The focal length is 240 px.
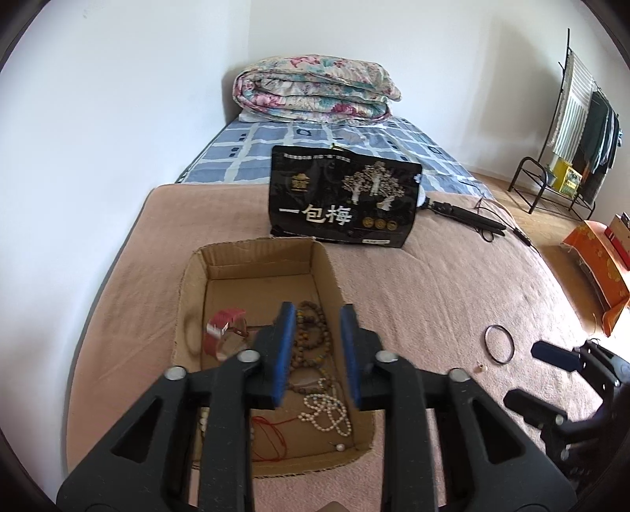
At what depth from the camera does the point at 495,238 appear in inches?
18.66

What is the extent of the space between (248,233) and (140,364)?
27.4 centimetres

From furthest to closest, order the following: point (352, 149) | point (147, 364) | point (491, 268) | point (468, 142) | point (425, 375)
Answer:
point (468, 142) > point (352, 149) > point (491, 268) > point (147, 364) > point (425, 375)

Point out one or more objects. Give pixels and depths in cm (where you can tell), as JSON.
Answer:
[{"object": "cardboard box", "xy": [189, 276], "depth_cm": 26.3}, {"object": "red bracelet", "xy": [224, 331]}]

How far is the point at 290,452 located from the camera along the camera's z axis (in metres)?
0.175

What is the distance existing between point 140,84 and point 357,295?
574mm

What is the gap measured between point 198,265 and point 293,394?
7.72 inches

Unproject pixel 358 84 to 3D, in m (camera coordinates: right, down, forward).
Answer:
(0.182, -0.698, 0.855)

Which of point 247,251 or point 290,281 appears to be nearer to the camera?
point 247,251

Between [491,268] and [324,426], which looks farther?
[491,268]

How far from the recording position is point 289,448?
178 mm

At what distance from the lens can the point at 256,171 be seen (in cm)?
59.3

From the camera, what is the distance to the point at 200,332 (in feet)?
0.850

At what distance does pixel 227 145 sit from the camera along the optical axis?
2.446 ft

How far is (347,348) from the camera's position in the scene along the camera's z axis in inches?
3.50

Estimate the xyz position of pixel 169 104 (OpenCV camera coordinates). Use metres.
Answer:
(-0.369, -0.363, 0.449)

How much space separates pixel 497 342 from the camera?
27.5 centimetres

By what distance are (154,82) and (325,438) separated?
0.688 m
